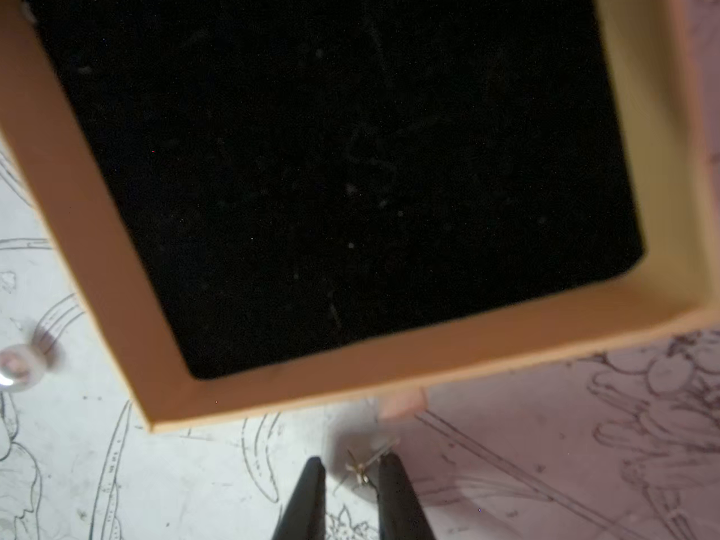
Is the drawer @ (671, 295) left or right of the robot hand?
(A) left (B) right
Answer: (B)
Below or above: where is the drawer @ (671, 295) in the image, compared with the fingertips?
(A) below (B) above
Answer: (B)
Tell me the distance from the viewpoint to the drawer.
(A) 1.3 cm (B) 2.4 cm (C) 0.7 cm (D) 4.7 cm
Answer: (D)
